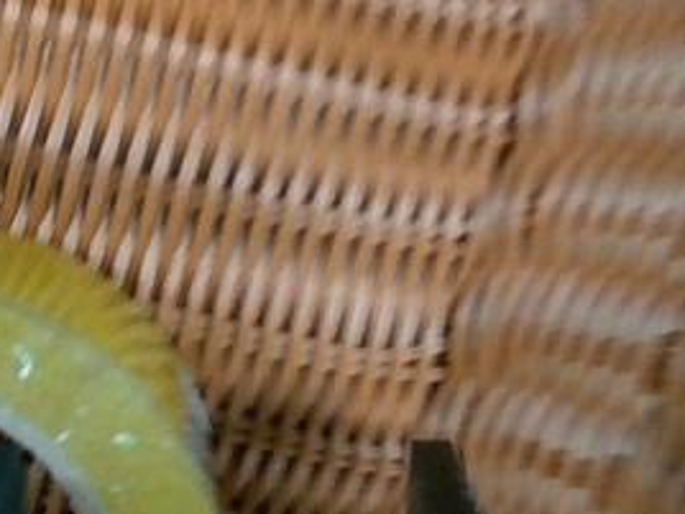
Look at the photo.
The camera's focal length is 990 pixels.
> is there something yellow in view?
yes, there's a curved yellow thing at the lower left.
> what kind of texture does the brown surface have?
it has a woven, wicker-like texture with rows of thin strands.
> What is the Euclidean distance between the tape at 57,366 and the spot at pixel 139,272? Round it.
6 cm.
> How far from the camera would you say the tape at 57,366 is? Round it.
14 cm.
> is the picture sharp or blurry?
pretty blurry, especially on the right
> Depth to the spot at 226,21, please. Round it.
19 cm.
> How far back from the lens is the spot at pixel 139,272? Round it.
20 cm.
